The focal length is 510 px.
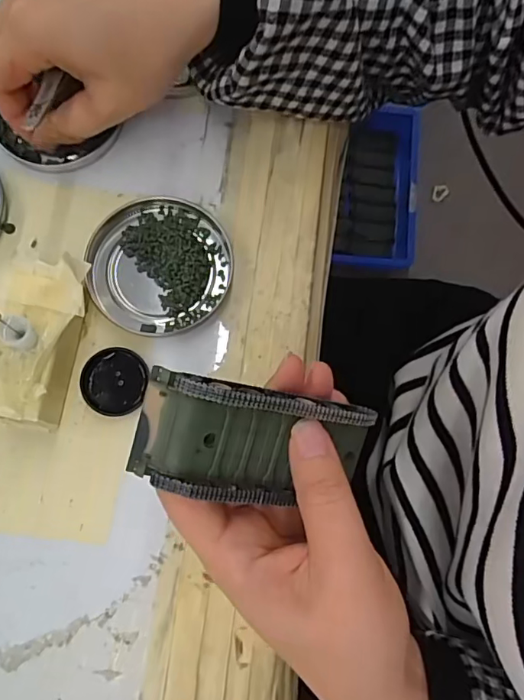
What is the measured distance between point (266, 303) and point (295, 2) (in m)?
0.136

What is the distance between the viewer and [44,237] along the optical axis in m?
0.285

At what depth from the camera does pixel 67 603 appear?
0.787 ft

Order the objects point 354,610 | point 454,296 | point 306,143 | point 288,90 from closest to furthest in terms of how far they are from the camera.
1. point 354,610
2. point 288,90
3. point 306,143
4. point 454,296

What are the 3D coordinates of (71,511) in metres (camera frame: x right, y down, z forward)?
(-0.098, 0.082, 0.250)

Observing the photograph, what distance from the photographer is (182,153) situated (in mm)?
309

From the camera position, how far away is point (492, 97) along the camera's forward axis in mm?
329

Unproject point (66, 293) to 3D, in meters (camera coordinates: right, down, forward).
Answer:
(-0.096, -0.027, 0.243)

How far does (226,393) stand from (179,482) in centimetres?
3.8

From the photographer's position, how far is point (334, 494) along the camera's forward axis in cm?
19.0

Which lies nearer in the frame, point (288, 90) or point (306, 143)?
point (288, 90)

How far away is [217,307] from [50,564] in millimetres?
157

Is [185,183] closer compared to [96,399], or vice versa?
[96,399]

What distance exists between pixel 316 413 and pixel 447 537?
161mm

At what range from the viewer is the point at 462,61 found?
300 mm

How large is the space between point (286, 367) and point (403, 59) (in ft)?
0.673

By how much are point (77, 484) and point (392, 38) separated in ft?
0.946

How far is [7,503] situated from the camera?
24.7 cm

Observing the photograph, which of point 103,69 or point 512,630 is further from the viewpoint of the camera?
point 103,69

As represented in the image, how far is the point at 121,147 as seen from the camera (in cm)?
30.5

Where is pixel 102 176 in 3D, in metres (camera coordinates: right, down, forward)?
(-0.094, -0.101, 0.297)

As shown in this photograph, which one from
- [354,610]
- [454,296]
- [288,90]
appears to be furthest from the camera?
[454,296]

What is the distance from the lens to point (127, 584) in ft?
0.802
